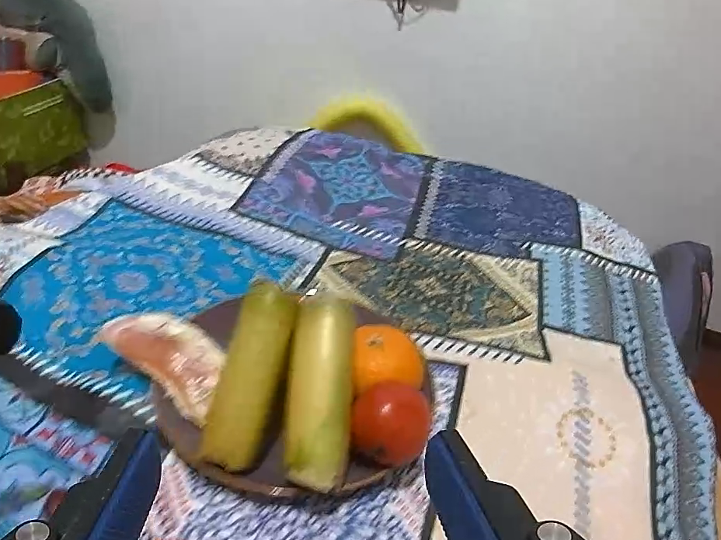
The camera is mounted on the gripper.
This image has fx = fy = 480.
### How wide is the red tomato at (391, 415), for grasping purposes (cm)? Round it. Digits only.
4

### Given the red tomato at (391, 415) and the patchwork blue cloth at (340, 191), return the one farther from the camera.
patchwork blue cloth

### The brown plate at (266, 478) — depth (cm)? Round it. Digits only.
26

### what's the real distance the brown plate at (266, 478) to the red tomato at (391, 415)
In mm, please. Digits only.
79

